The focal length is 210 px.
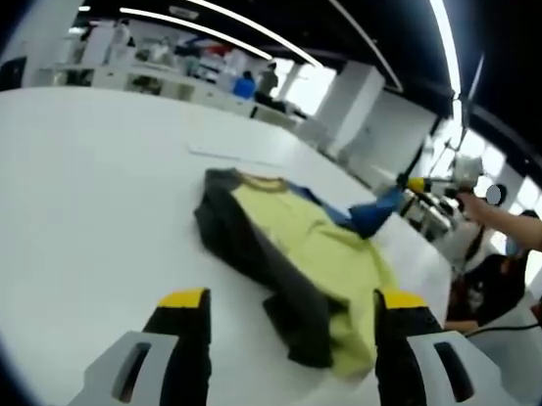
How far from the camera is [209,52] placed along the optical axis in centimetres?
467.0

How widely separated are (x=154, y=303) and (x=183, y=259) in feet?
0.20

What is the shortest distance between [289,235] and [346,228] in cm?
15.2

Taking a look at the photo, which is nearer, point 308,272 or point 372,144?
point 308,272

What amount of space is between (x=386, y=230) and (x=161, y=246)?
21.51 inches

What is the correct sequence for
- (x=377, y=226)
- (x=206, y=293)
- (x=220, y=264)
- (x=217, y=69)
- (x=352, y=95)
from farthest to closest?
(x=217, y=69)
(x=352, y=95)
(x=377, y=226)
(x=220, y=264)
(x=206, y=293)

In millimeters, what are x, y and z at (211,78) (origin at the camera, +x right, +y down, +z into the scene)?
(-1792, -3536, 5028)

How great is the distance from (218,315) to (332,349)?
0.11 m

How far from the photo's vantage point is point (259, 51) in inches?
207.92

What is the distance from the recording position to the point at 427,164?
2.964 ft

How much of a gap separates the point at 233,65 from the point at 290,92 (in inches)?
78.46

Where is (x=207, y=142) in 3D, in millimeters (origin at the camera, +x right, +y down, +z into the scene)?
(-166, -155, 504)

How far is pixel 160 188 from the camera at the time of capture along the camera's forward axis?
0.896 feet

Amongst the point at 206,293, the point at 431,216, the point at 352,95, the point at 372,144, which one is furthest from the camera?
the point at 372,144

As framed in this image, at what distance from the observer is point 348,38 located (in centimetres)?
304.2

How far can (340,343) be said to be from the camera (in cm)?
15.6

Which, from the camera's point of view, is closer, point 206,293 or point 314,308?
point 206,293

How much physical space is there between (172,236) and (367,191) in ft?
2.59

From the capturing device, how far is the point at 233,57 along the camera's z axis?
5108 mm

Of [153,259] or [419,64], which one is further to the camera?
[419,64]

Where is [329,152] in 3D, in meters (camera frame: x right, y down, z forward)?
(1.180, -1.039, 4.016)

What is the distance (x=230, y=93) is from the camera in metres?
2.39

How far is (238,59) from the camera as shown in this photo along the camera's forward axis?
5.21 m
